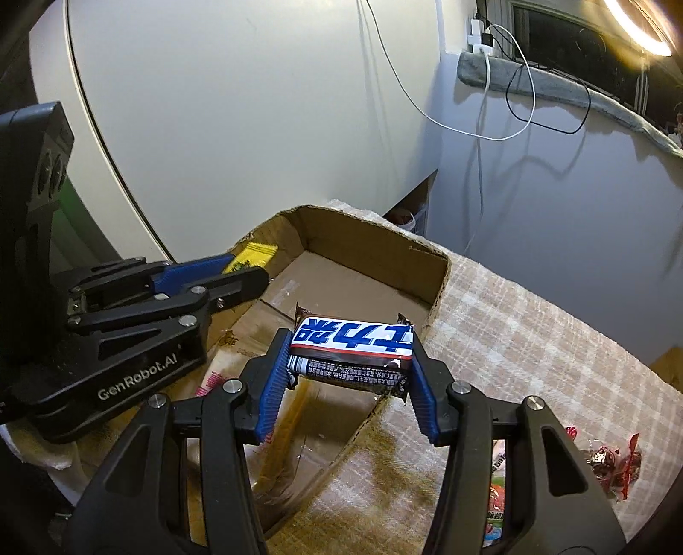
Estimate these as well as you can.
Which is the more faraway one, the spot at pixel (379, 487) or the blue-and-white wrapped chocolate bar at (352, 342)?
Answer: spot at pixel (379, 487)
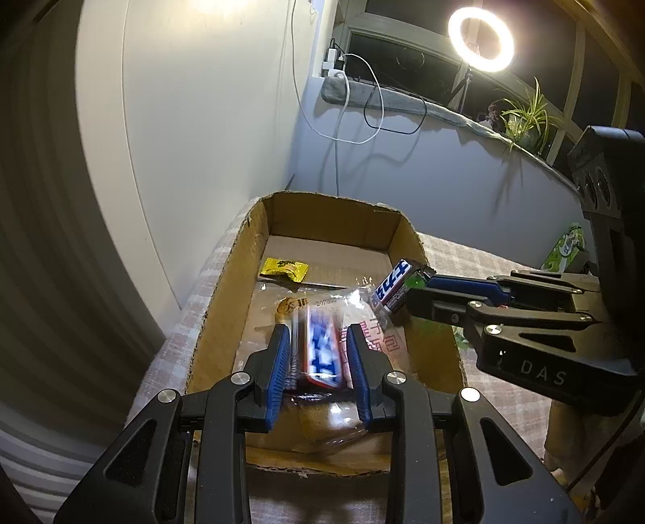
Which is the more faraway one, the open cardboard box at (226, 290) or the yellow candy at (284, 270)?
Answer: yellow candy
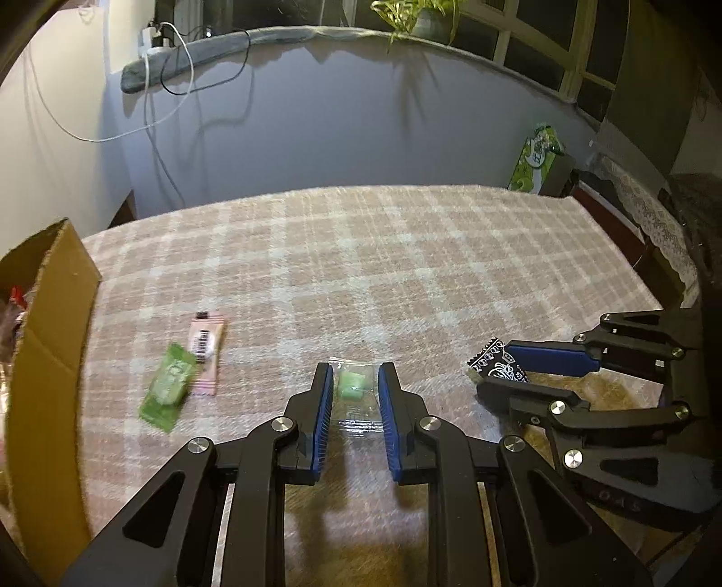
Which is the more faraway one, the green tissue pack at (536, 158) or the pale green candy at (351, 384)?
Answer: green tissue pack
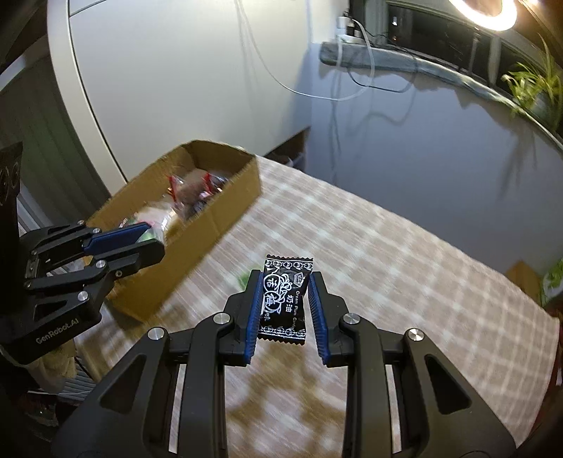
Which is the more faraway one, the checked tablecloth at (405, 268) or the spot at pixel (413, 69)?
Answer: spot at pixel (413, 69)
